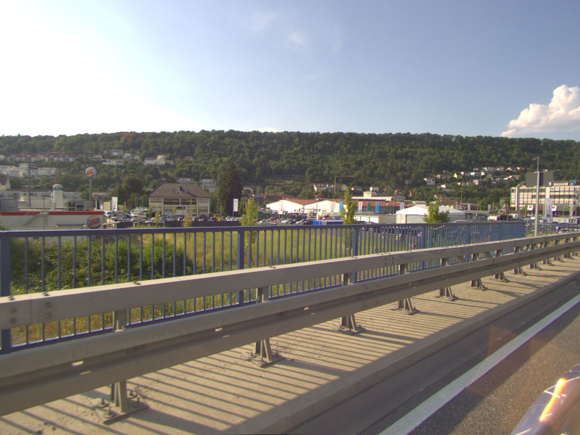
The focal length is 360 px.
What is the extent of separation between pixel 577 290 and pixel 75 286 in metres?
23.4

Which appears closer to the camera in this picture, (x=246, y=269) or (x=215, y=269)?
(x=215, y=269)

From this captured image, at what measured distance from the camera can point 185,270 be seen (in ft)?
75.3

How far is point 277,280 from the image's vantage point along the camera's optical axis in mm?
18542

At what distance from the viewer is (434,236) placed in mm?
8269

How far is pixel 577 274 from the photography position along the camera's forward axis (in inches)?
365

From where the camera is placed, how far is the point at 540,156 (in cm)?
4226

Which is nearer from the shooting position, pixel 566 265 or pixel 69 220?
pixel 566 265

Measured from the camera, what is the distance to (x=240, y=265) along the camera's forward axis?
87.3 ft

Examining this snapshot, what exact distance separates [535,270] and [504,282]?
2.36m

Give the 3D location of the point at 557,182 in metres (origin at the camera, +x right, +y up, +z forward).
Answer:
(10.27, 1.31, 14.57)

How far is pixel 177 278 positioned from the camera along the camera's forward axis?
71.4ft

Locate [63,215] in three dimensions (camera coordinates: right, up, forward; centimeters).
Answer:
(-3008, 21, 4581)

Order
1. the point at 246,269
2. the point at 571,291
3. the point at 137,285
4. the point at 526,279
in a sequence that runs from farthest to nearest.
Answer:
the point at 246,269 → the point at 137,285 → the point at 526,279 → the point at 571,291

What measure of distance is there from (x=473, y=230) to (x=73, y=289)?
21074 millimetres

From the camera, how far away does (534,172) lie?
15.1m

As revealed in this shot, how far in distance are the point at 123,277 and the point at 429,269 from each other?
19.2 metres

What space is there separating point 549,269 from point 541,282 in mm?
2129

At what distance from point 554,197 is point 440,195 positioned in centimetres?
6211

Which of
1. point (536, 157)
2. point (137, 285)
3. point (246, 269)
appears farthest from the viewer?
point (536, 157)

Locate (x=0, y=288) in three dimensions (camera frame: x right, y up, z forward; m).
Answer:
(-13.52, -3.21, 15.99)

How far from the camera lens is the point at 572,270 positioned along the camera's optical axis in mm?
9742

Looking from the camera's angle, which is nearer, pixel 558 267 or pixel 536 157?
pixel 558 267
